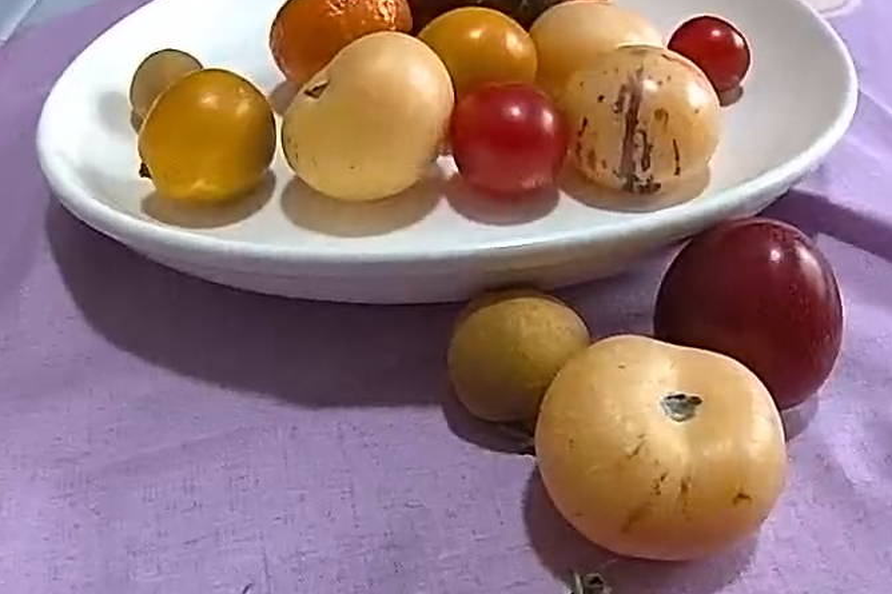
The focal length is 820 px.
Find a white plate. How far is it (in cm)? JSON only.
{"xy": [805, 83], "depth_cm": 23.3}
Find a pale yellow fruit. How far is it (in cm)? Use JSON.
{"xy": [658, 446], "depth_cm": 13.4}
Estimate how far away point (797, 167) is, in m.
0.17
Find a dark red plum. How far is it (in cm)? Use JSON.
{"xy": [748, 310], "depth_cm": 15.5}
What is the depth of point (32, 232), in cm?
23.0
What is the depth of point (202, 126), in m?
0.20
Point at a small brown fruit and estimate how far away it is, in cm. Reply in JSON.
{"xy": [514, 353], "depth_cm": 15.7}
